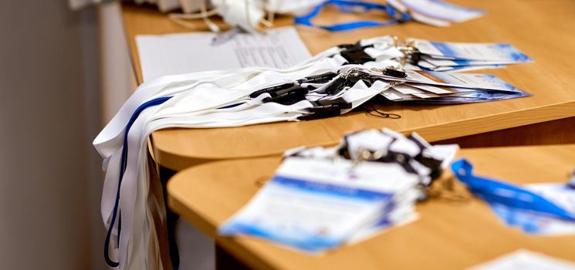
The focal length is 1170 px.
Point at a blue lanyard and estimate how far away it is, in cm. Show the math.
Position in the image: (123, 172)
Endpoints: (106, 261), (144, 102)
Span in pixels = sqrt((144 - 106)**2 + (261 - 102)**2) = 163 px
Real span ~ 18.0 cm
Depth = focal length * real span / span in pixels = 1170 * 18.0 / 163 = 129.2 cm
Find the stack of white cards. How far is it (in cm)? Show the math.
Position in the image: (339, 192)
Endpoints: (221, 234), (455, 150)
Span in pixels = sqrt((455 - 221)**2 + (234 - 150)**2) = 249 px
Real span ~ 22.5 cm
Depth = focal length * real span / span in pixels = 1170 * 22.5 / 249 = 105.7 cm
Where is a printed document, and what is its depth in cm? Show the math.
Position in the image: (218, 55)
Endpoints: (139, 55), (306, 48)
Span in pixels = sqrt((306 - 139)**2 + (55 - 48)**2) = 167 px
Real span ~ 22.2 cm
Depth = focal length * real span / span in pixels = 1170 * 22.2 / 167 = 155.5 cm
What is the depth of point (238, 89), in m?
1.33
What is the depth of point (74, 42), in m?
2.08
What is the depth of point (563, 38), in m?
1.61
